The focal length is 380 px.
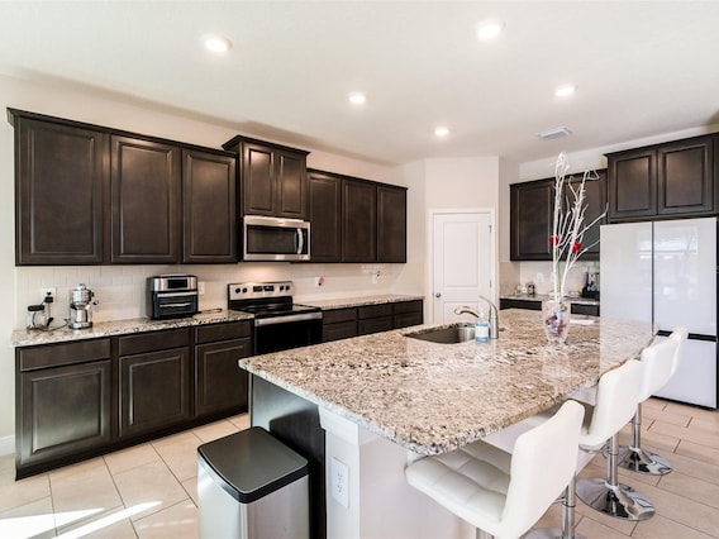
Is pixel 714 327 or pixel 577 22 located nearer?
pixel 577 22

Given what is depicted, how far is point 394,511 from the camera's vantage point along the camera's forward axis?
1.39 meters

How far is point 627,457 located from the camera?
2.62 metres

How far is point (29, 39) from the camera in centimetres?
228

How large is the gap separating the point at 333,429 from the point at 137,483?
1790mm

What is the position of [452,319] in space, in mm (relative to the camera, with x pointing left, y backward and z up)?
(-1229, -5001, -661)

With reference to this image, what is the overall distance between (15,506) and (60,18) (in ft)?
9.05

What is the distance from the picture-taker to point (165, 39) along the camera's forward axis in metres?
2.28

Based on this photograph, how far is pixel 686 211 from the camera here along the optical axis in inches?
146

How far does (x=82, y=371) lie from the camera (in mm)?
2537

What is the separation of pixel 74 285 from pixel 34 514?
5.17 ft

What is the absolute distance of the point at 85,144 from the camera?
107 inches

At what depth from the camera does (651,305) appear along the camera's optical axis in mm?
3749

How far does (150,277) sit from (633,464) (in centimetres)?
391

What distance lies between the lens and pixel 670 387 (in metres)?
3.70

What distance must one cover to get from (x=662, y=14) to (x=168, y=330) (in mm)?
3772

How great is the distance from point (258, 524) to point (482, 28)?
8.79 ft

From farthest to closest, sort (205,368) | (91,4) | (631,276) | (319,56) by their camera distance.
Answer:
(631,276) → (205,368) → (319,56) → (91,4)

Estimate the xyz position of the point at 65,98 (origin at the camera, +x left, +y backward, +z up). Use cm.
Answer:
(230, -293, 134)

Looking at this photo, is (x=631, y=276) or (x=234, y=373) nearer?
(x=234, y=373)

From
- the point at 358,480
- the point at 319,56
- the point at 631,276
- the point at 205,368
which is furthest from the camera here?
the point at 631,276

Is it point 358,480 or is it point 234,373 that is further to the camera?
point 234,373

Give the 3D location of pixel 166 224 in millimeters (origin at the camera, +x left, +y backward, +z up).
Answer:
(1605, -3118, 373)
